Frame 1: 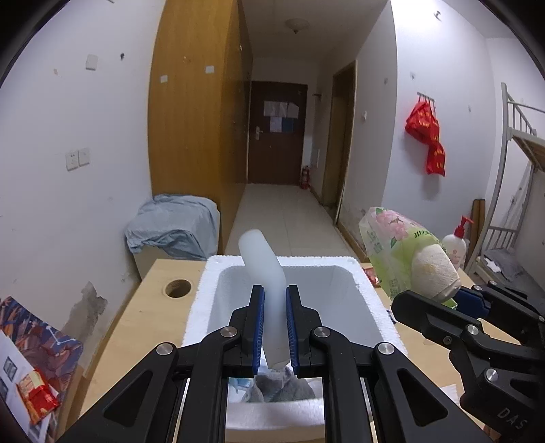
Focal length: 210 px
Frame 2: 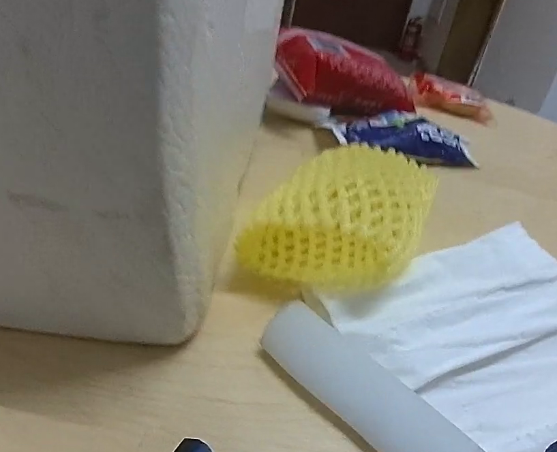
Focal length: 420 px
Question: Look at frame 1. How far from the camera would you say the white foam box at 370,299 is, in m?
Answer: 0.18

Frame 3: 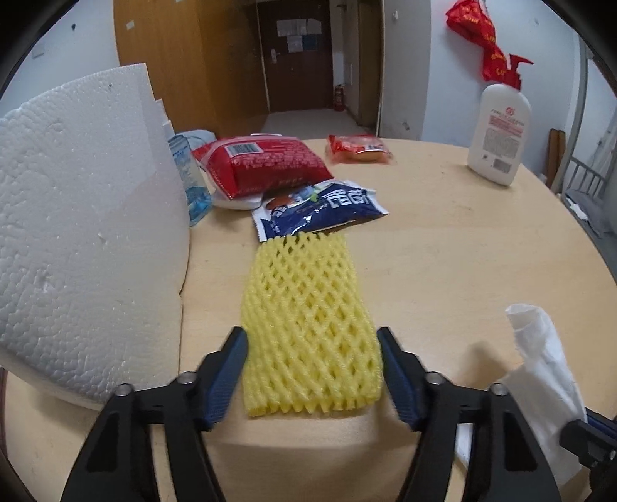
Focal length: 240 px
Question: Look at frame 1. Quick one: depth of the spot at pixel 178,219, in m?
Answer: 1.23

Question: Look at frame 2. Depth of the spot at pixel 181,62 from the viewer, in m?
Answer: 0.09

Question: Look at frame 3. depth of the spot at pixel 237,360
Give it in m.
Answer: 0.10

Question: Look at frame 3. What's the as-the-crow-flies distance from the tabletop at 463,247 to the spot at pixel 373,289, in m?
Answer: 0.10

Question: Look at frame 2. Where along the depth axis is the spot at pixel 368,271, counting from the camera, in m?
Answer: 0.15

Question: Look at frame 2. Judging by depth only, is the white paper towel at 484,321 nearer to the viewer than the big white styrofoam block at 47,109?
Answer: no

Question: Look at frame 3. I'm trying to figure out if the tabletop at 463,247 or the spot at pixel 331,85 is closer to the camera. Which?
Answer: tabletop at 463,247

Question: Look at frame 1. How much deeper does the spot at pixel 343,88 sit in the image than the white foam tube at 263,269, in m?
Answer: 2.03

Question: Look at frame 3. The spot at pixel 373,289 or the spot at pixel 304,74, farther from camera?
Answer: spot at pixel 304,74

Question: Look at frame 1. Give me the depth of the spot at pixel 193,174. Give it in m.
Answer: 1.46

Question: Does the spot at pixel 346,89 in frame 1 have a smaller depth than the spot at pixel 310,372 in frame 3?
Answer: no

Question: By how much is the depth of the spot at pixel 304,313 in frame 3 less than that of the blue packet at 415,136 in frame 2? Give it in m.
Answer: 0.15

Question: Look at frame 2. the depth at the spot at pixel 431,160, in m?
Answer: 0.27

